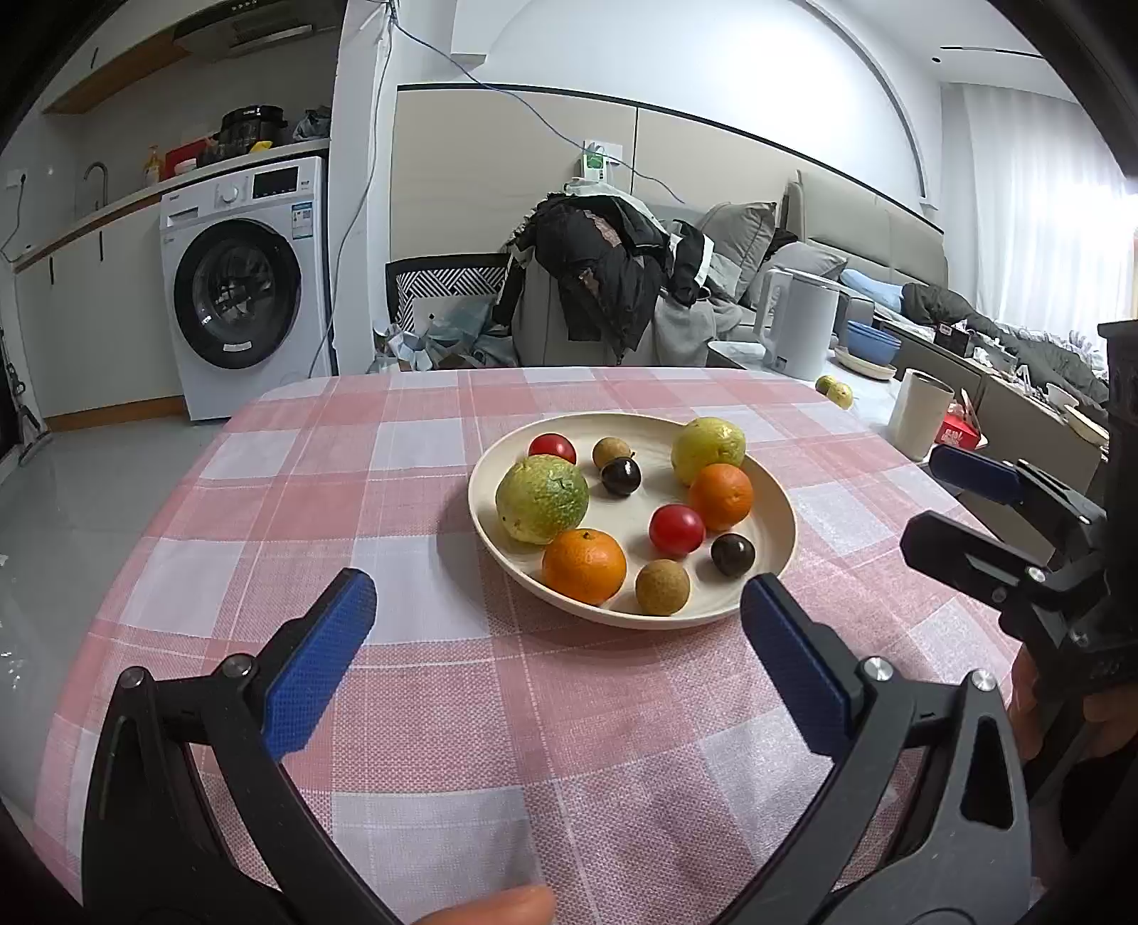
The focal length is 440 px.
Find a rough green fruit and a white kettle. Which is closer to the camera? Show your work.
Rough green fruit: pixel (543, 496), depth ≈ 21.3 cm
White kettle: pixel (804, 300), depth ≈ 75.2 cm
Compare the depths: 21.3 < 75.2
Closer to the camera: rough green fruit
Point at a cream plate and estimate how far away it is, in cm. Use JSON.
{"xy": [622, 518], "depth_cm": 26.4}
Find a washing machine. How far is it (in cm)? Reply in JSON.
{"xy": [242, 235], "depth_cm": 93.1}
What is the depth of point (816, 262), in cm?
133.8
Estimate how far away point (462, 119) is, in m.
1.362
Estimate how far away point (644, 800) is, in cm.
12.0
